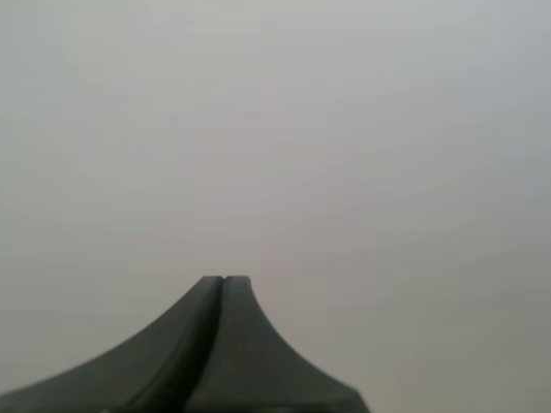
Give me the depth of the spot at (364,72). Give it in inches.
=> 13.7
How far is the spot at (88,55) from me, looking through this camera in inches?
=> 13.9
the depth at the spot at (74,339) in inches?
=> 16.6
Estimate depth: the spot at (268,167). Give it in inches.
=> 14.6
